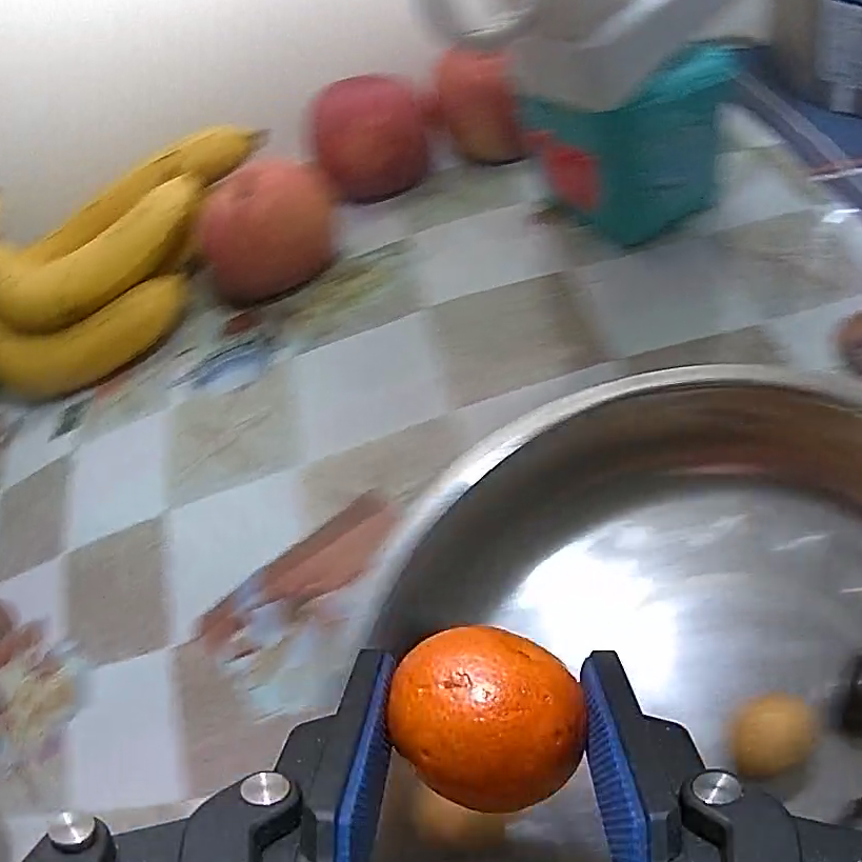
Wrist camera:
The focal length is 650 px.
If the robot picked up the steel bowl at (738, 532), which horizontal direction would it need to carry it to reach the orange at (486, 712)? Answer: left
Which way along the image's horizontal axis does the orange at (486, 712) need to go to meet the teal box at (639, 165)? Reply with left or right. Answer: right
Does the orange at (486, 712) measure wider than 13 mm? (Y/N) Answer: Y
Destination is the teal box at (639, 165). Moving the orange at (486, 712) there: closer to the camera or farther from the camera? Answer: farther
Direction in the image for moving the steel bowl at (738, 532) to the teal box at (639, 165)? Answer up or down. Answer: up
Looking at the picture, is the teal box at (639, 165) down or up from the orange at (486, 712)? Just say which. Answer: up
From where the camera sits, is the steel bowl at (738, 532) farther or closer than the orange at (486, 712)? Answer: farther
